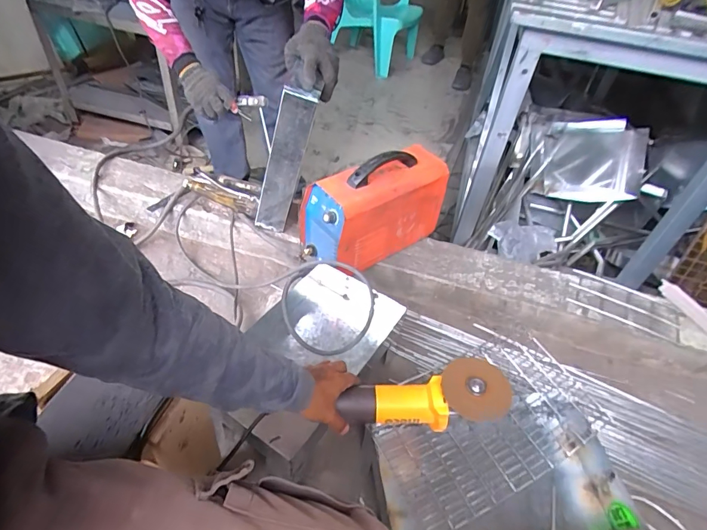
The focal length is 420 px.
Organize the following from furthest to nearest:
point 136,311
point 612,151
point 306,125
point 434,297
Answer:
1. point 612,151
2. point 434,297
3. point 306,125
4. point 136,311

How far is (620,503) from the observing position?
640 millimetres

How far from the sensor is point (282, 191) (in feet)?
3.130

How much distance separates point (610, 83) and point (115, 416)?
87.97 inches

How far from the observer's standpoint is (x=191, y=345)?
1.318 feet

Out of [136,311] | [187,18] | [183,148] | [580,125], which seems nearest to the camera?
[136,311]

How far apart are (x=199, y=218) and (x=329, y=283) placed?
0.418 m

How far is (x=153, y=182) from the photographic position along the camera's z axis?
1.149 metres

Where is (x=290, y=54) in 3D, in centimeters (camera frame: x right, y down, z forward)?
(-13.2, -44.0, 87.4)

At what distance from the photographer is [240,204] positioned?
105.6cm

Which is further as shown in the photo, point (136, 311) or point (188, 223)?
point (188, 223)

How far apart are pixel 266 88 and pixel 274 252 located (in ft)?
2.133

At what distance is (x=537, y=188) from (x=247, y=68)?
1.159m

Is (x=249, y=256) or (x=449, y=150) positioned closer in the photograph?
(x=249, y=256)

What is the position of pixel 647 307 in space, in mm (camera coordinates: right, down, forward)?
(694, 99, 988)

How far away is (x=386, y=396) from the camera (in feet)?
2.094

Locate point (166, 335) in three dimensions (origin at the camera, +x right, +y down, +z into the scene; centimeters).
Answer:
(-16.4, 6.2, 36.9)

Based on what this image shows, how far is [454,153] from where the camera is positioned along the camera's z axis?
2.293 m

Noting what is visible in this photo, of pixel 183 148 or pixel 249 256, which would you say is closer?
pixel 249 256

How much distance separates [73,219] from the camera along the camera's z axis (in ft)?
0.886

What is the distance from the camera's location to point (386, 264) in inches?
40.40

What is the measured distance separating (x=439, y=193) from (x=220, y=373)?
739 millimetres

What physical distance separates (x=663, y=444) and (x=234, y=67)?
4.971 feet
